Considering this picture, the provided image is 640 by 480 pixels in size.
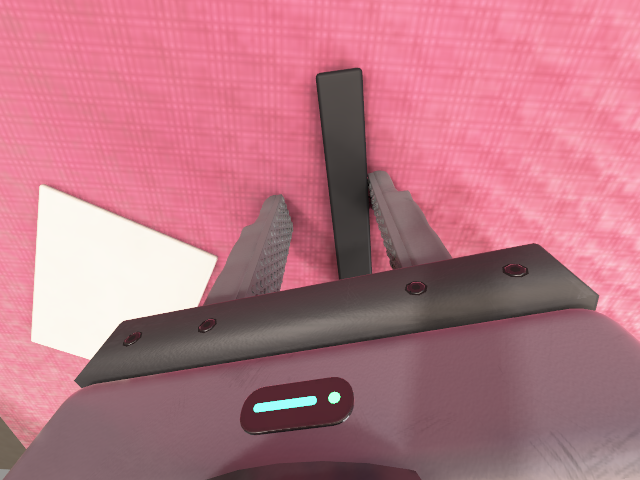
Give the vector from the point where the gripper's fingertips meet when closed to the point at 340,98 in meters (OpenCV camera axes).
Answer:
(0.005, -0.045, -0.038)

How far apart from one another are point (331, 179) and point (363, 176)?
0.02m

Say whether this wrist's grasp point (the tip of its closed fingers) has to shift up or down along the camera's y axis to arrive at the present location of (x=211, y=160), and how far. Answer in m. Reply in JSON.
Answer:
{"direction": "up", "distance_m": 0.022}

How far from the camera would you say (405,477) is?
38 millimetres

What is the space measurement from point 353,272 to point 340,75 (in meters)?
0.11

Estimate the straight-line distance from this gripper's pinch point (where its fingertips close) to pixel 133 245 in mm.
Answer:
130

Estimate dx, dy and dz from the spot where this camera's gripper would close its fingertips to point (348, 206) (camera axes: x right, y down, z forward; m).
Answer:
(0.011, 0.004, -0.010)

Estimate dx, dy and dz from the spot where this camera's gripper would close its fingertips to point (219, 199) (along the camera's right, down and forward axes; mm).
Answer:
(-66, -2, 1)

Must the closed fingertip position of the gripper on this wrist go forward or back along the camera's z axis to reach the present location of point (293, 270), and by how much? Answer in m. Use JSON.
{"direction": "forward", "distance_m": 0.026}

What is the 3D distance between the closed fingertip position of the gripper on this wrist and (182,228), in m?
0.10

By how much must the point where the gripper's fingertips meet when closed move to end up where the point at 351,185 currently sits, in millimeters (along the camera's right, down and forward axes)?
(12, -7, -17)

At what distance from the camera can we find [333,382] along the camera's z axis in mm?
51

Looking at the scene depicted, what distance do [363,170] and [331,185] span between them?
19mm

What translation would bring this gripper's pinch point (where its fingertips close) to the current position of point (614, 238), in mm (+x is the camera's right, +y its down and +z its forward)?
(180, 22, 8)

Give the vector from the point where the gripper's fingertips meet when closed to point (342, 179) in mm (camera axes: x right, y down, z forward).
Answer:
(7, -10, -18)

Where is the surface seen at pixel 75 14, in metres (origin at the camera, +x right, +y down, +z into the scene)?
(-0.113, -0.104, 0.141)

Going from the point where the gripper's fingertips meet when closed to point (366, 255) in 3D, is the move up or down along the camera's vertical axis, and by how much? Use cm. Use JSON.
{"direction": "down", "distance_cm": 3.3}

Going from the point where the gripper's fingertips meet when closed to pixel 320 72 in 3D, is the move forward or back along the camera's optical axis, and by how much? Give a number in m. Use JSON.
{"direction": "back", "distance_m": 0.034}

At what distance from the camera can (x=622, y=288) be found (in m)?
0.21

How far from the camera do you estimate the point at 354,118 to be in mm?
151
